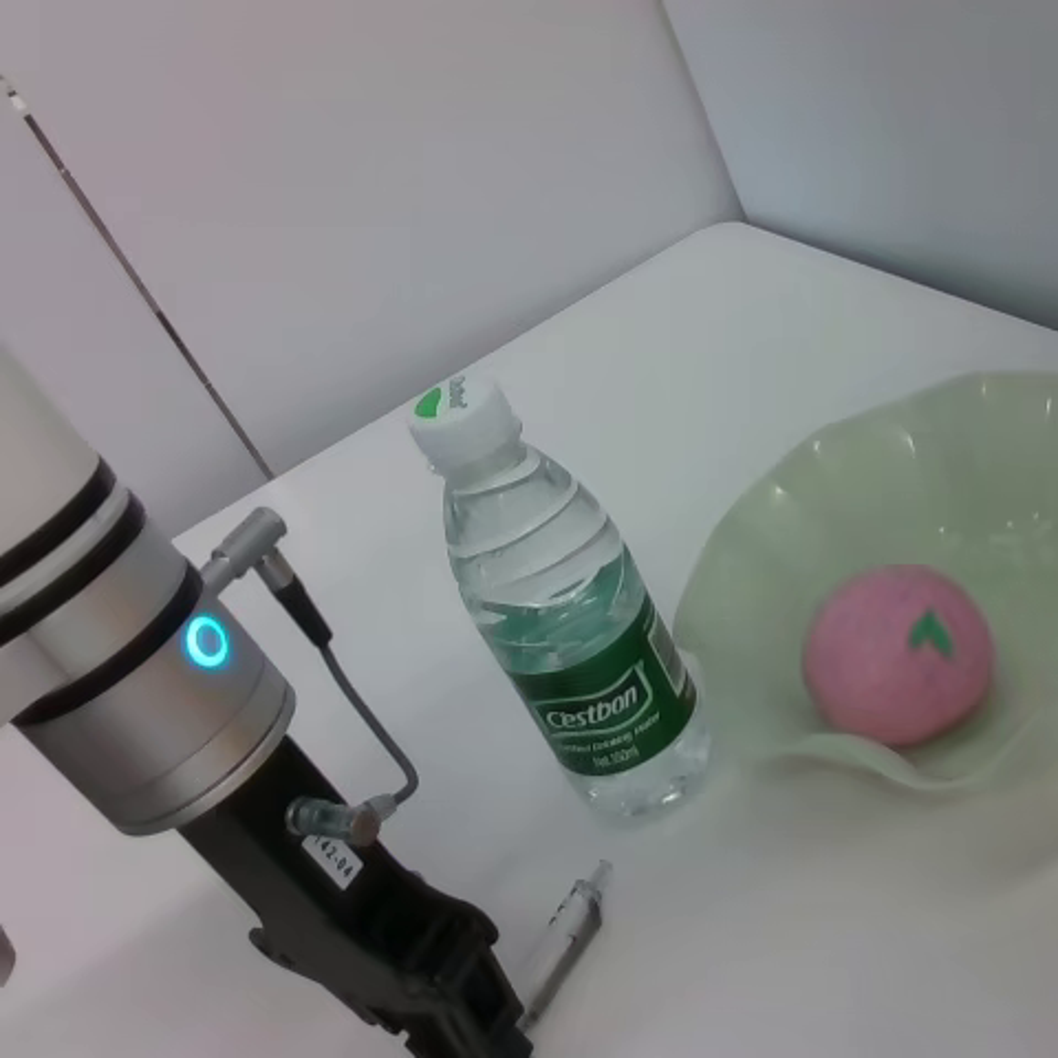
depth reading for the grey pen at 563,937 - 46.1 centimeters.
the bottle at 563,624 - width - 5.8 centimeters.
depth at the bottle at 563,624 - 45.0 centimeters.
